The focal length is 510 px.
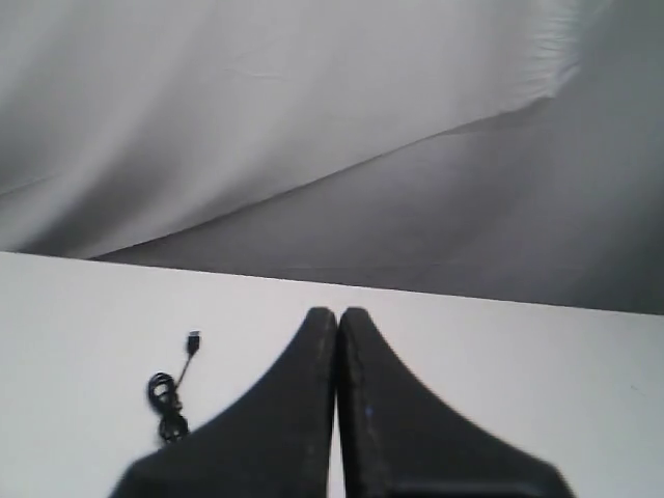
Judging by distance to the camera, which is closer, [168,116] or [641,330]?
[641,330]

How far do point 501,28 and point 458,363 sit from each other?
44.0cm

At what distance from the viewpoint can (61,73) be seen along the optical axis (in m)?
0.88

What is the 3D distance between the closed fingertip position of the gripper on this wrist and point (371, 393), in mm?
44

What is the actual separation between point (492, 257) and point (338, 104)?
373 mm

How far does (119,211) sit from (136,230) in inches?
2.04

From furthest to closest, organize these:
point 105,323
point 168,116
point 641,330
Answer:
point 168,116
point 105,323
point 641,330

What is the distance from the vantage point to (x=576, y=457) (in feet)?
1.50

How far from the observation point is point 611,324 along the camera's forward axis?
1.955 ft

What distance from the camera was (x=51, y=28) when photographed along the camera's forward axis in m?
0.83

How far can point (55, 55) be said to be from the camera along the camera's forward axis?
2.818 ft

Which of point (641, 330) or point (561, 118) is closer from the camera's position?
point (641, 330)

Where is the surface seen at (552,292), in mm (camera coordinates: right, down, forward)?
(382, 110, 890)

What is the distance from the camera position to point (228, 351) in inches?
23.93

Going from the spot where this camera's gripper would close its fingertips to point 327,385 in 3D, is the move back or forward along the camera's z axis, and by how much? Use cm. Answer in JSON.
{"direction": "back", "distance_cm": 3.9}

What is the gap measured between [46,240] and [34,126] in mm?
256

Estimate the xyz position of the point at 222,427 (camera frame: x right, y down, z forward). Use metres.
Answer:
(-0.014, 0.025, 0.066)

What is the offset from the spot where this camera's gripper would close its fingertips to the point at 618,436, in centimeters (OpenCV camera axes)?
(26.1, 15.6, 35.1)

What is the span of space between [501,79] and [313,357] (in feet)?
2.35

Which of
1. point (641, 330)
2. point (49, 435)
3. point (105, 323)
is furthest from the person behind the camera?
point (105, 323)

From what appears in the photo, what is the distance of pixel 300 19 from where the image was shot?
0.74 metres

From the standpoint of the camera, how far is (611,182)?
2.509ft

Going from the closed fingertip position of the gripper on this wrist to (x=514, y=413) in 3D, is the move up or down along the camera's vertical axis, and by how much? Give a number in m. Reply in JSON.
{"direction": "down", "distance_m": 0.146}

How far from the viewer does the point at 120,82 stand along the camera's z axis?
0.86m

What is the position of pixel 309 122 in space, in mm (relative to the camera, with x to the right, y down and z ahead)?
(-35, -172, 831)

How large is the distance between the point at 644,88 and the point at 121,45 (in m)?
0.77
